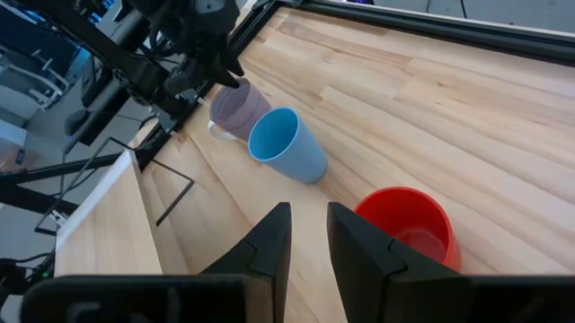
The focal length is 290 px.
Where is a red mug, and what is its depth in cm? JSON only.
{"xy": [398, 209], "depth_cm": 28.5}
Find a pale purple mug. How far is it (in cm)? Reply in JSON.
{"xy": [240, 104], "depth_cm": 44.2}
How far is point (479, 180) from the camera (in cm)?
30.4
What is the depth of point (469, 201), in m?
0.300
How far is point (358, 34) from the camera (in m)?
0.516
